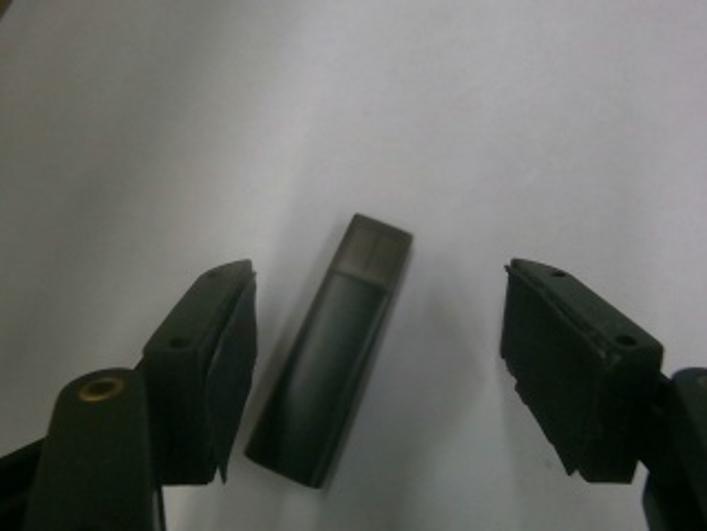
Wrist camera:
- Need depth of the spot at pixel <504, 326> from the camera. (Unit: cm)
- 9.8 cm.
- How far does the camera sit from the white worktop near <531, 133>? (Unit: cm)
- 13.6 cm.
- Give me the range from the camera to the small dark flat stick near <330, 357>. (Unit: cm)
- 10.8 cm.
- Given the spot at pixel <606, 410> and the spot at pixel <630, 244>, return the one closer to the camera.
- The spot at pixel <606, 410>.
